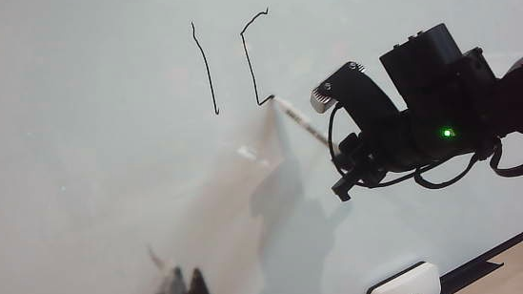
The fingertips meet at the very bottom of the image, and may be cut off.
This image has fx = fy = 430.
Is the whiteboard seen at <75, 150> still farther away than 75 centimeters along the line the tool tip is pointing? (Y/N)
N

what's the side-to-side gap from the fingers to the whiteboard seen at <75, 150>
Probably 170 millimeters left.

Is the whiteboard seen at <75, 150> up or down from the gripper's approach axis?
It's down.

